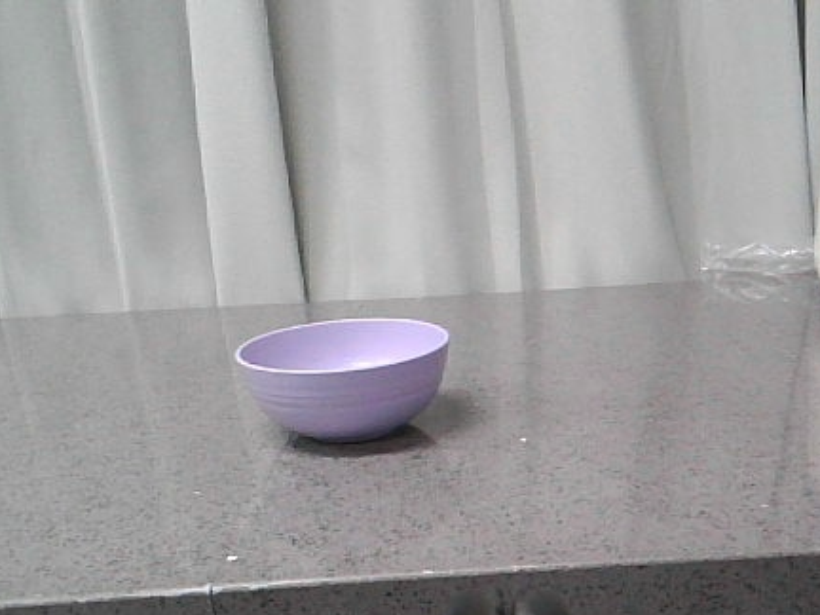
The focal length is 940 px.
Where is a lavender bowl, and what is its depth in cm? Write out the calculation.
Location: (340, 380)
Edge pixels: (247, 380), (439, 380)
Size in the image = 439 − 247 = 192 px
True size ≈ 11.4 cm
Depth = focal length × true size ÷ size in the image = 940 × 11.4 ÷ 192 = 55.8 cm
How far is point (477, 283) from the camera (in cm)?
103.2
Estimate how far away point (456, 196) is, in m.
1.006
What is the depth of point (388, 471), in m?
0.541
